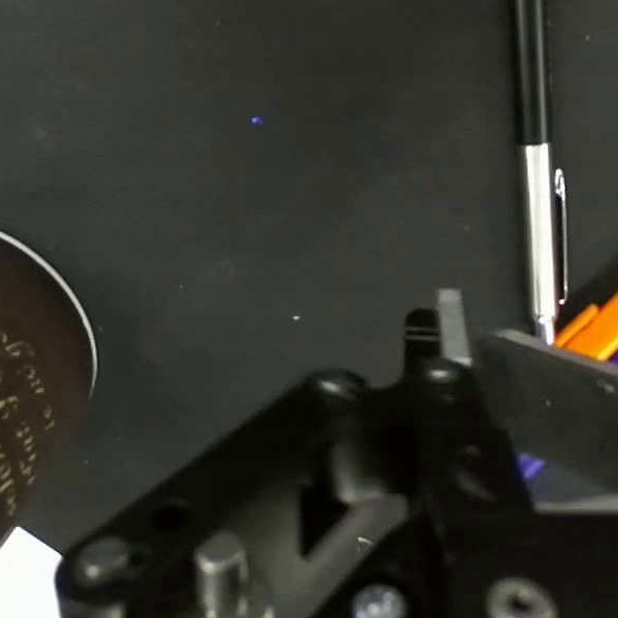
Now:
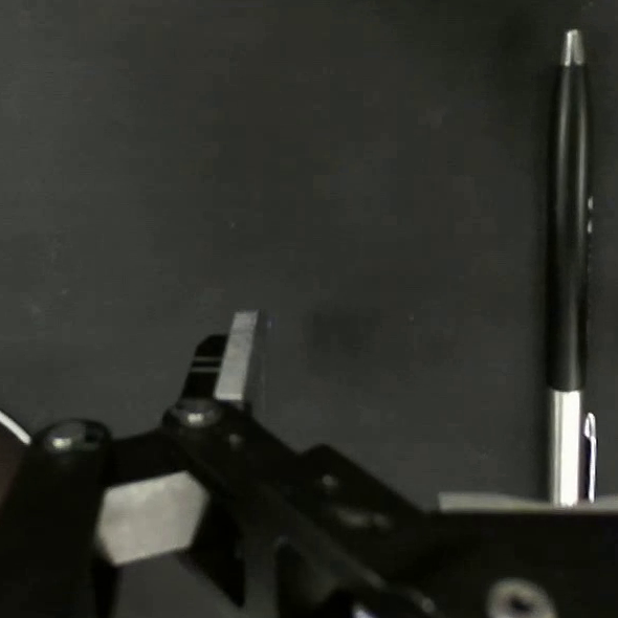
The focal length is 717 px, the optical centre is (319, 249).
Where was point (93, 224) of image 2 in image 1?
[85, 37]
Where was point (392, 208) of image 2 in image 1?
out of view
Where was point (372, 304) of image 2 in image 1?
[353, 87]
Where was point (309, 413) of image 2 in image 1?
[304, 204]
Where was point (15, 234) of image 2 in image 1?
[11, 55]
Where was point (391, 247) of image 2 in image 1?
[365, 28]
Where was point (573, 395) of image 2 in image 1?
[542, 148]
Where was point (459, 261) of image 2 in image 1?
[429, 34]
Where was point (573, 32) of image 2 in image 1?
out of view
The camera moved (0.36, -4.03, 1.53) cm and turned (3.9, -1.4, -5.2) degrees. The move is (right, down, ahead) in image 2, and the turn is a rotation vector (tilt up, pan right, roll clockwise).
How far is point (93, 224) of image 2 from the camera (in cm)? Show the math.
Match in image 1: (85, 37)
Lens distortion: small
Corrected for the turn = (85, 37) rotated by (-3.9, 1.4, 5.2) degrees = (126, 71)
Disparity in y = 71 - 224 = -153 px
Pixels from centre = 71 - 249 = -178 px
Depth = (focal length * move down - pixels from centre * move ahead) / disparity = (717 * (-4.03) - (-178) * 1.53) / (-153) = (-2889.51 - (-272.34)) / (-153) = -2617.17 / (-153) = 17.1 cm
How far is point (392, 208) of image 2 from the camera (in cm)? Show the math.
Match in image 1: out of view, so can't triangulate
Depth ≈ 16.1 cm
